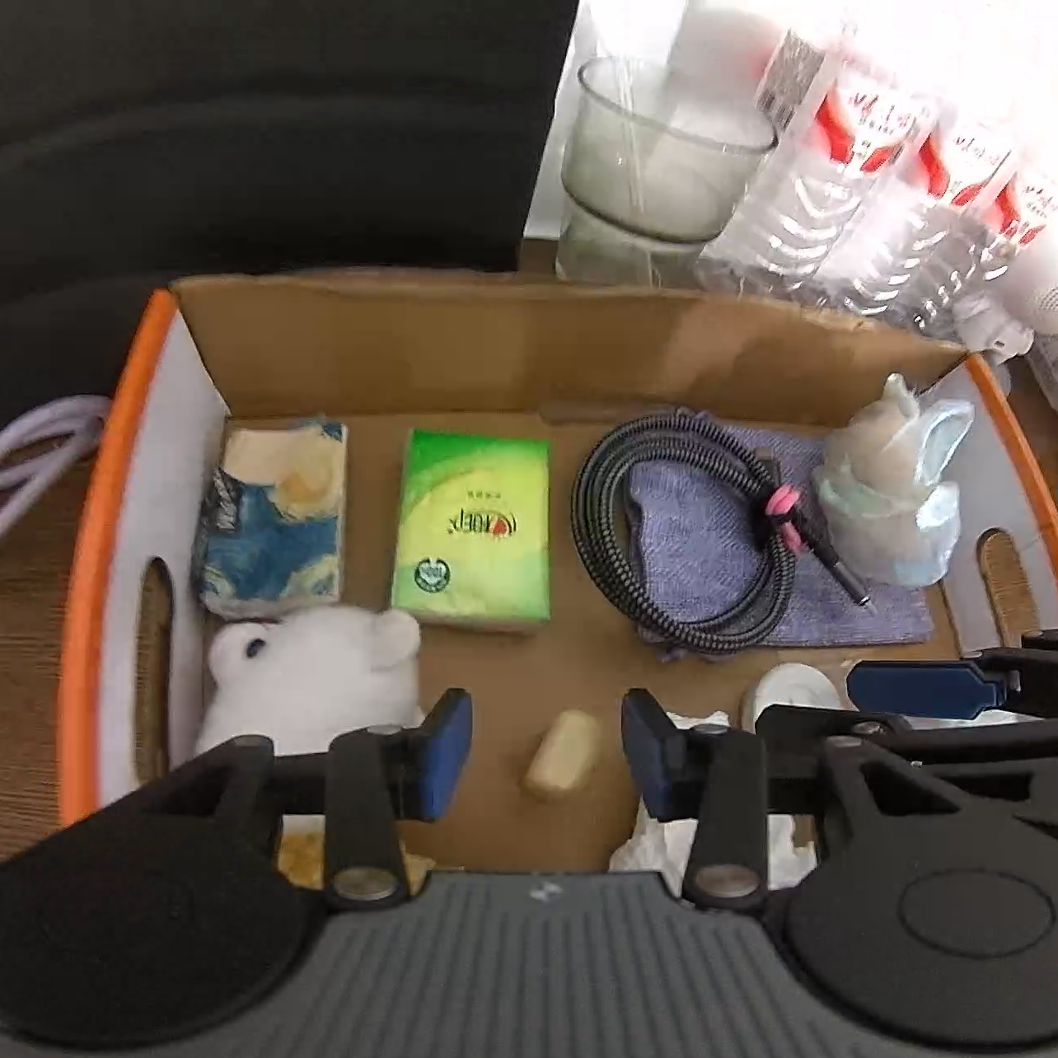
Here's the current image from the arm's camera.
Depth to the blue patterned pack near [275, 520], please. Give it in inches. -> 7.1 in or so.
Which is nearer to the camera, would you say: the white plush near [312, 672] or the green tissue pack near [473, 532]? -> The white plush, it seems.
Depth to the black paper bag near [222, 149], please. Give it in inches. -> 4.9 in or so.
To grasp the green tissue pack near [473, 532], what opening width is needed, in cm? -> Maybe 4.7 cm.
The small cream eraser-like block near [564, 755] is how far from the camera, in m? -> It's about 0.173 m away.
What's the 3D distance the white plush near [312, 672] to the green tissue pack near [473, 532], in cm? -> It comes to 7.0 cm.
